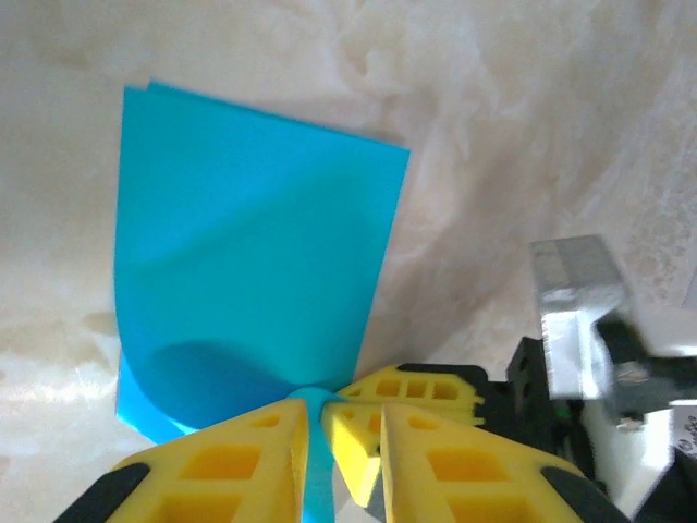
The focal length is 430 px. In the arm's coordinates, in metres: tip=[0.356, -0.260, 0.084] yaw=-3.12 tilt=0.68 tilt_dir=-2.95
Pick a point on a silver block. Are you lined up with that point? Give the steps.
Silver block: at (577, 316)
Spot straight below the gripper: (219, 314)
Error right in the image ≈ 0.067 m
Error up in the image ≈ 0.012 m
Image right, in the arm's axes = (cos(yaw), sin(yaw)) = (cos(-3.12), sin(-3.12)) = (-1.000, -0.022)
Image up, in the arm's axes = (-sin(yaw), cos(yaw)) = (0.022, -1.000)
Move = error right × image right + error up × image up = 0.067 × (-1.000, -0.022) + 0.012 × (0.022, -1.000) = (-0.067, -0.013) m
New position = tip + move = (0.356, -0.260) + (-0.067, -0.013) = (0.289, -0.273) m
Distance to move = √((-0.067)² + (-0.013)²) = 0.068 m
Lined up (within 0.02 m)? 0.068 ≥ 0.02, so no
